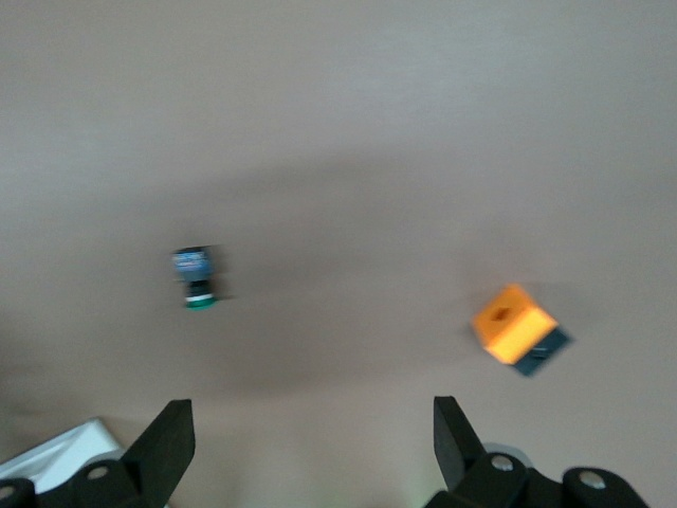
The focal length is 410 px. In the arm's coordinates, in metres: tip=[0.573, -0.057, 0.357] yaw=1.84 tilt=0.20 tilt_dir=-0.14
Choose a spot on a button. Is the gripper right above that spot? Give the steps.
Button: pixel (196, 277)
Spot straight below the gripper: (352, 218)
Error right in the picture ≈ -0.195 m
Error up in the picture ≈ -0.071 m
Picture right, in the arm's axes = (cos(yaw), sin(yaw)) = (cos(1.84), sin(1.84)) = (-0.266, 0.964)
Picture up, in the arm's axes = (-sin(yaw), cos(yaw)) = (-0.964, -0.266)
Move = error right * picture right + error up * picture up = -0.195 * (-0.266, 0.964) + (-0.071) * (-0.964, -0.266) = (0.120, -0.169) m
Target = tip + move = (0.573, -0.057) + (0.120, -0.169) = (0.693, -0.226) m
Distance to move = sqrt(0.120^2 + (-0.169)^2) = 0.207 m
Lined up (within 0.02 m)? 0.207 >= 0.02, so no
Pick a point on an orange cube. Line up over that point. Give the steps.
Orange cube: pixel (515, 325)
Spot straight below the gripper: (352, 218)
Error right in the picture ≈ 0.187 m
Error up in the picture ≈ -0.109 m
Picture right, in the arm's axes = (cos(yaw), sin(yaw)) = (cos(1.84), sin(1.84)) = (-0.266, 0.964)
Picture up, in the arm's axes = (-sin(yaw), cos(yaw)) = (-0.964, -0.266)
Move = error right * picture right + error up * picture up = 0.187 * (-0.266, 0.964) + (-0.109) * (-0.964, -0.266) = (0.055, 0.209) m
Target = tip + move = (0.573, -0.057) + (0.055, 0.209) = (0.628, 0.152) m
Distance to move = sqrt(0.055^2 + 0.209^2) = 0.216 m
Already lined up (within 0.02 m)? 0.216 >= 0.02, so no
